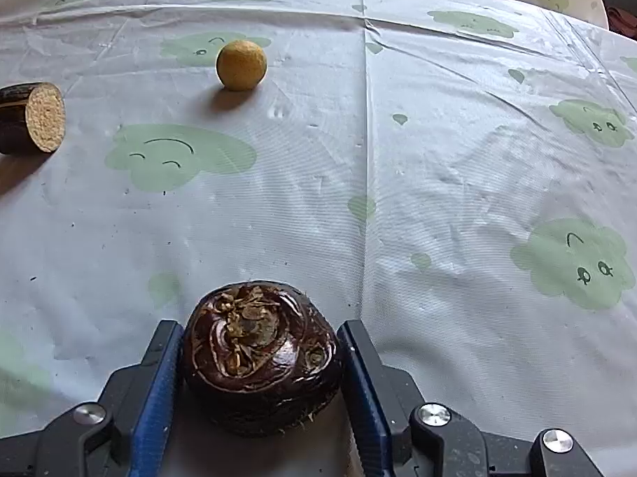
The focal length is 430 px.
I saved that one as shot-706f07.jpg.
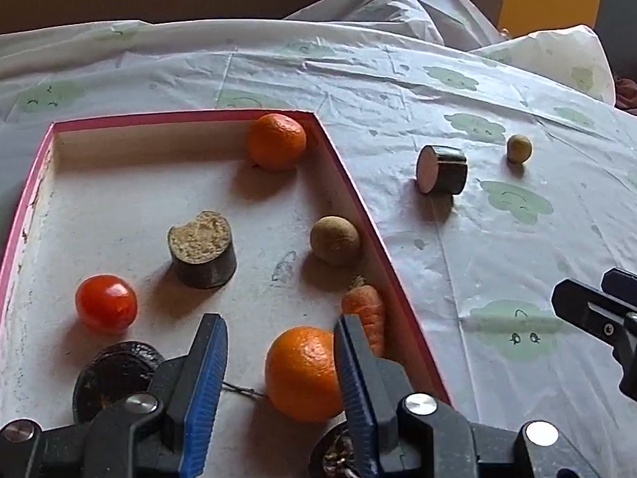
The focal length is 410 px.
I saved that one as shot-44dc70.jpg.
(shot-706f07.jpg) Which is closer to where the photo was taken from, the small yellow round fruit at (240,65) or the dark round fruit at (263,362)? the dark round fruit
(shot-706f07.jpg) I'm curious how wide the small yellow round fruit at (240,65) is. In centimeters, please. 2.6 cm
